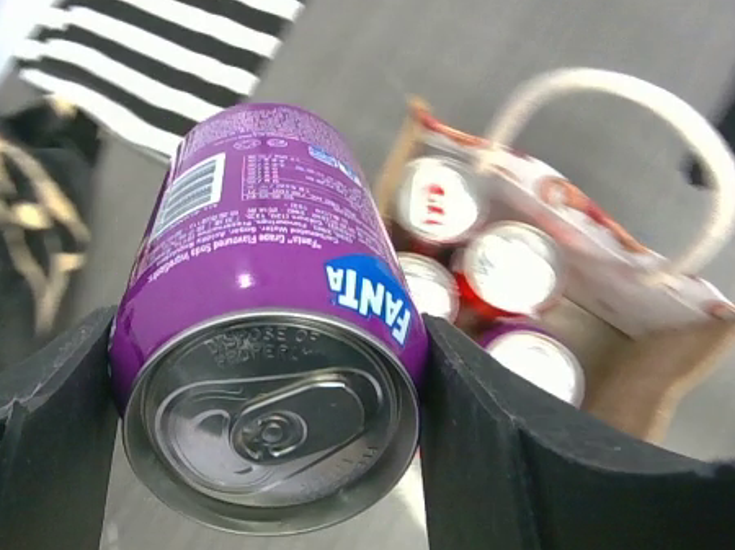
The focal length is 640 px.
Q1. how long is the thing, the purple beverage can at (268,335)
A rough figure will do.
A1. About 4in.

Q2. How wide does the purple beverage can at (268,335) measure? A rough figure will do.
A2. It measures about 2in.

Q3. Of the cream handle and the red can at (508,270), which is a longer way from the camera?
A3. It would be the red can.

Q4. Width of the red can at (508,270) greater than 1in? True or false?
A4. true

